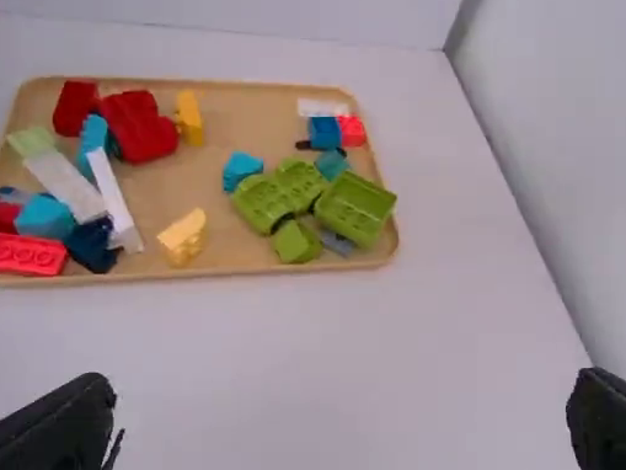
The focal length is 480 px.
<question>Report the depth value at point (119, 235). A rough figure will do.</question>
<answer>409 millimeters.</answer>
<question>For this image, is the camera closer to point (126, 331) or not, when compared with point (170, 65)?</question>
<answer>Yes.</answer>
<question>Quick one: depth of point (443, 267)? A rough figure will do.</question>
<answer>489 millimeters.</answer>
